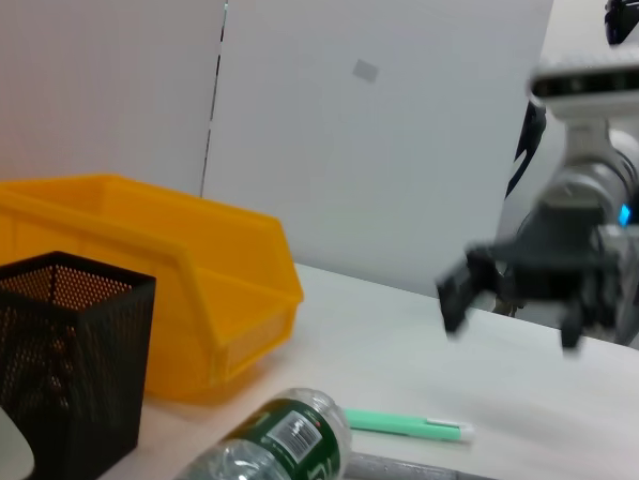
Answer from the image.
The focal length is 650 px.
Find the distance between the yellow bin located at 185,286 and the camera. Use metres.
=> 0.433 metres.
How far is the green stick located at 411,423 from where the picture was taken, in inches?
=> 18.7 inches.
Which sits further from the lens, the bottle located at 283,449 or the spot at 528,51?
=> The spot at 528,51.
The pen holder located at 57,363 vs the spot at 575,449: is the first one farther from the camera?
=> Nope.
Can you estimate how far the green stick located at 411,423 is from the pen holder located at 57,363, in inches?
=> 10.1 inches.
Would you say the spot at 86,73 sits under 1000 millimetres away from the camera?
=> Yep.
